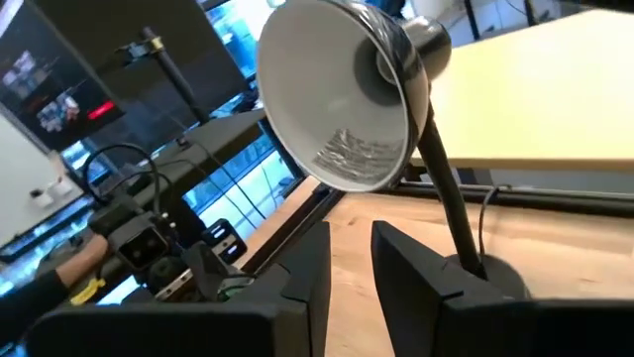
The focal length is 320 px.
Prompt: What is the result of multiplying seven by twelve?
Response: Eighty-four

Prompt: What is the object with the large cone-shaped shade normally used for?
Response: It is a lamp, normally used to light a work area.

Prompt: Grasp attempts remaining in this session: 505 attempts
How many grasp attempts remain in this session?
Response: 505 attempts

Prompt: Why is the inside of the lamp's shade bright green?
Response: The inside of the shade is not bright green; it is white or pale grey.

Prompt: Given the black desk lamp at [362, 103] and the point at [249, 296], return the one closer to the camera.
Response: The point at [249, 296]

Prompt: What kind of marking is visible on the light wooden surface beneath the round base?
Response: Faint wood grain

